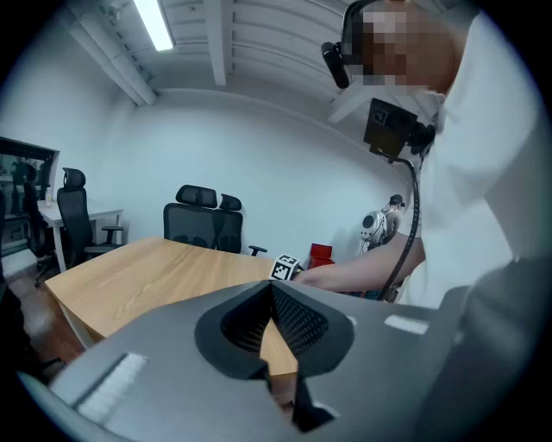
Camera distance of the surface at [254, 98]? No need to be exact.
1.1 m

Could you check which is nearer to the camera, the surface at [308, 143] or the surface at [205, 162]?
the surface at [205, 162]

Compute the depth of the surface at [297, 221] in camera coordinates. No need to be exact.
1.4 m

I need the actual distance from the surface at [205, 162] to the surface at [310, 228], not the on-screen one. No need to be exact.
1.3 m

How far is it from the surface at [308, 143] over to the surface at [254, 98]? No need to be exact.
0.8 m

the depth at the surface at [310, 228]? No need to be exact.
1.5 m

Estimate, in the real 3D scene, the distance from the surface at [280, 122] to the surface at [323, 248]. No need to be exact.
1.6 m

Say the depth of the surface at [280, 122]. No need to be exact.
1.2 m

